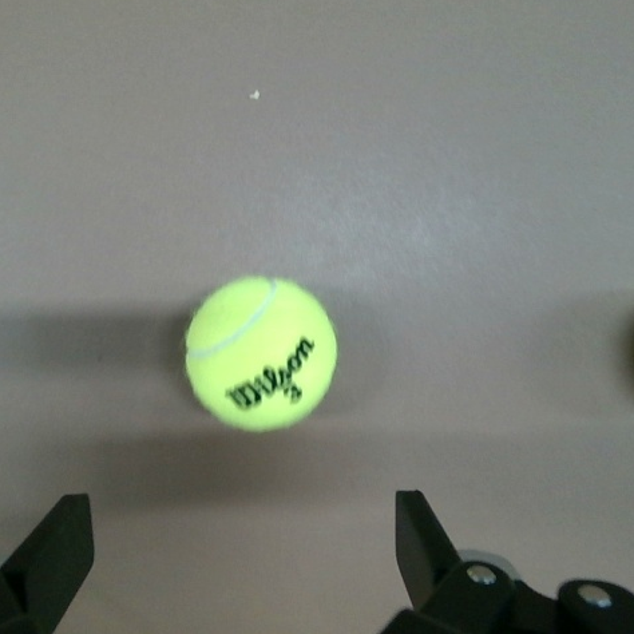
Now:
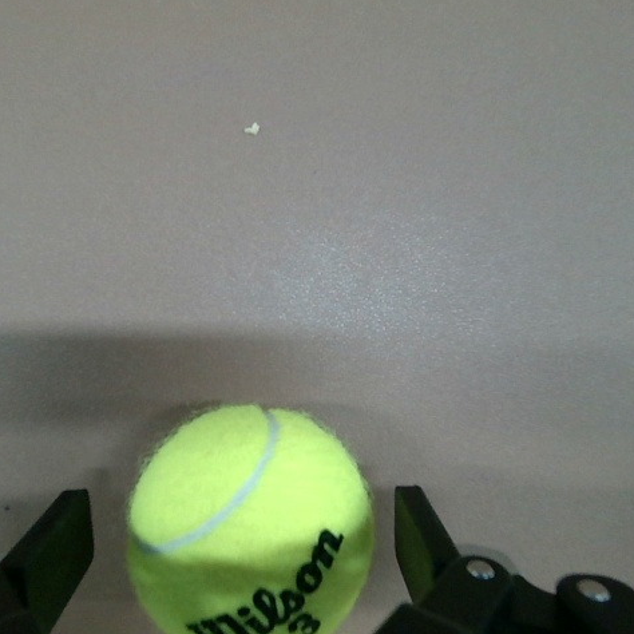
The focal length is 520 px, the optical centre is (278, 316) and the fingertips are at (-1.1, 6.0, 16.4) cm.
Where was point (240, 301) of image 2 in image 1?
[250, 215]
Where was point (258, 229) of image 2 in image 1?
[260, 167]
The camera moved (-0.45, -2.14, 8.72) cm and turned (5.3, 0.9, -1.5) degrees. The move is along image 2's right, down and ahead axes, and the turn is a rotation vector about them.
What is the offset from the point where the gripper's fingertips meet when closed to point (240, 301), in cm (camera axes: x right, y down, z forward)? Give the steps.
Match in image 1: (250, 215)
Lens distortion: small
With the camera's turn undone = (250, 215) rotated by (-5.3, -0.9, 1.5) degrees = (244, 263)
Shift in y = 263 − 301 = -38 px
Pixels from centre = 263 − 316 = -53 px
Depth = (focal length × move down − pixels from centre × move ahead) ÷ shift = (520 × (-2.14) − (-53) × 8.72) ÷ (-38) = (-1112.8 − (-462.16)) ÷ (-38) = -650.64 ÷ (-38) = 17.1 cm
Right of the camera = (x − centre x) × depth ÷ focal length = (240 − 278) × 17.1 ÷ 520 = -1.2 cm
Down from the camera = (y − centre y) × depth ÷ focal length = (301 − 316) × 17.1 ÷ 520 = -0.5 cm
From the fingertips = (right, down, depth) − fingertips = (-1.2, -0.5, 17.1) − (-1.1, 6.0, 16.4) = (-0.1, -6.5, 0.7) cm
Between the fingers? no
